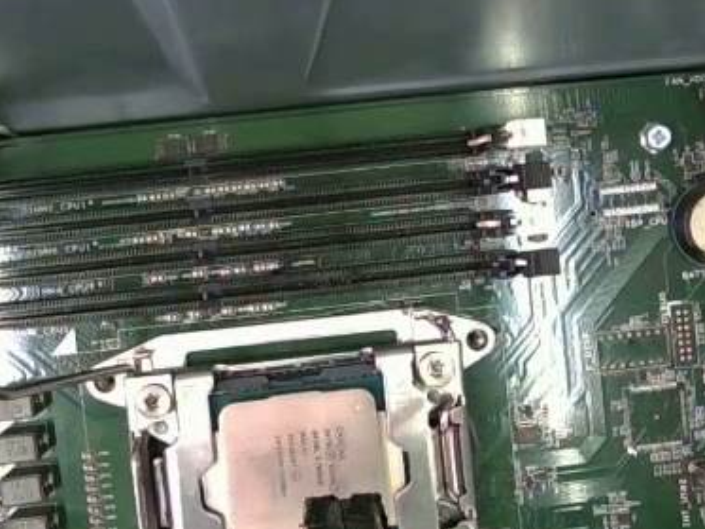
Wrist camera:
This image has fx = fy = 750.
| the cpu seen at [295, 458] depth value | 18.4cm |
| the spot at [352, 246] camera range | 18.9cm |
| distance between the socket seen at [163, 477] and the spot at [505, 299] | 9.7cm |
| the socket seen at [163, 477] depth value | 18.3cm |
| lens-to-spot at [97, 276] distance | 18.3cm |
